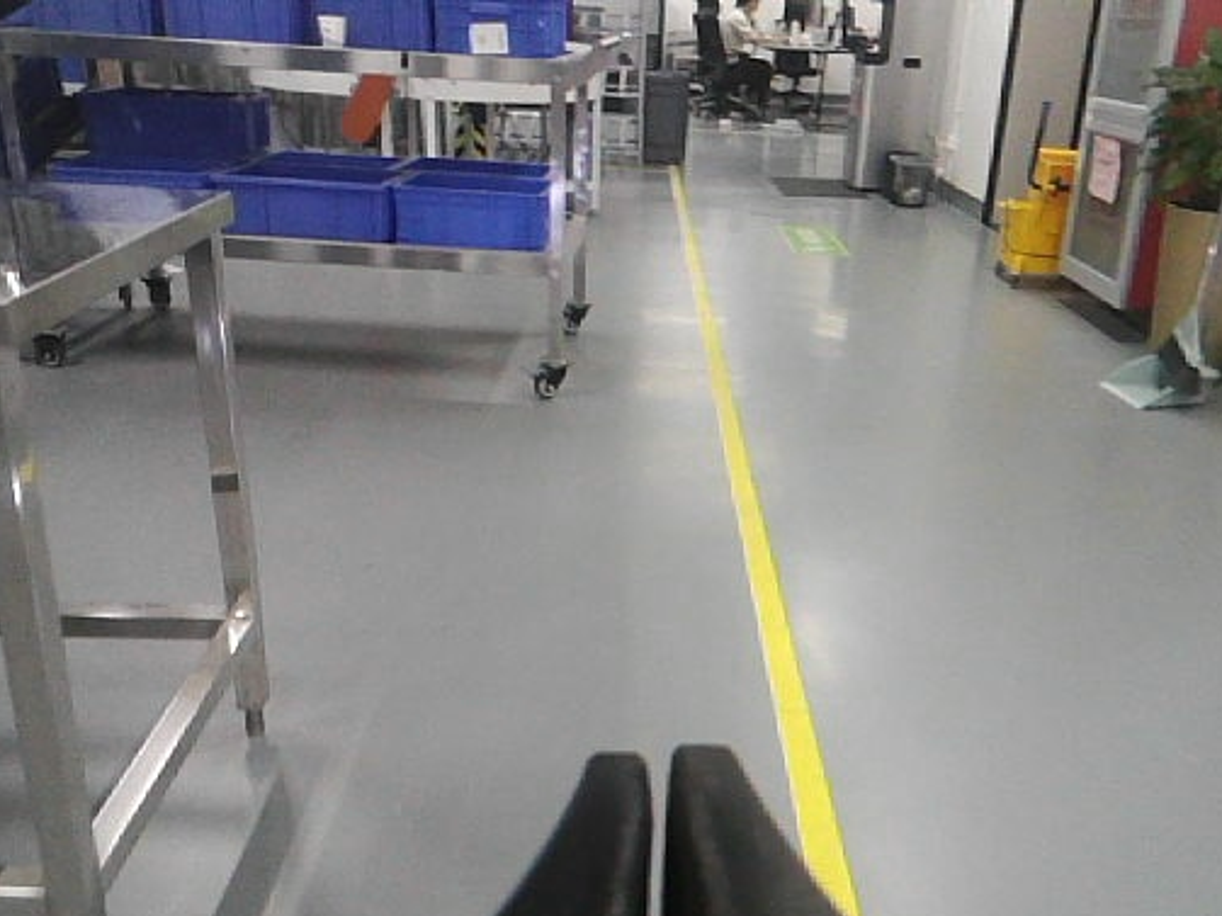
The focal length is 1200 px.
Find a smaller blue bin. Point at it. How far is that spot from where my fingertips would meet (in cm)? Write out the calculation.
Where the fingertips would meet: pixel (668, 832), depth ≈ 12.0 cm
Smaller blue bin: pixel (445, 207), depth ≈ 313.4 cm
Ahead = object depth − fingertip depth = 313.4 − 12.0 = 301.4 cm
Right of the fingertips ≈ -57.3 cm
Down from the fingertips ≈ -87.4 cm
Distance = √(ahead² + right² + down²) = √(301.4² + (-57.3)² + (-87.4)²) = 319.0 cm
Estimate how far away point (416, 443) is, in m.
2.898
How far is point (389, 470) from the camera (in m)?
2.724
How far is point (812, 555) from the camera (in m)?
2.429
